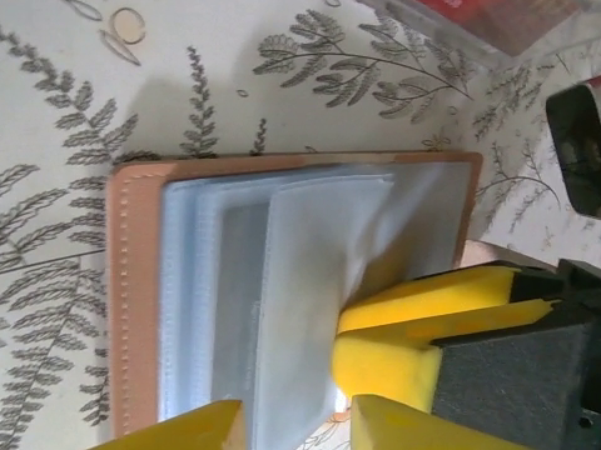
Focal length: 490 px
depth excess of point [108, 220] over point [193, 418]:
33 millimeters.
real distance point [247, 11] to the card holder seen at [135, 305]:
79 millimeters.
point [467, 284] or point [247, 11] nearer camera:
Point [247, 11].
